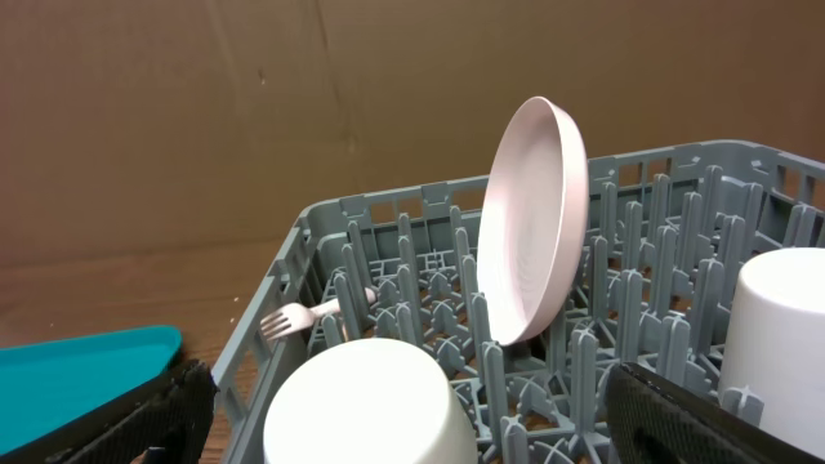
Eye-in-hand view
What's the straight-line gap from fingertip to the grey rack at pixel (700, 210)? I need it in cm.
39.1 cm

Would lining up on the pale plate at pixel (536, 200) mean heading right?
yes

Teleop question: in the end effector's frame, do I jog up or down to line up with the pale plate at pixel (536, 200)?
down

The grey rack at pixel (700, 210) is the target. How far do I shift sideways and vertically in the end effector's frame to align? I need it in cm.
26.3 cm to the right, 6.9 cm down

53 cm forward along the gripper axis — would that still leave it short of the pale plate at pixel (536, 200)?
no

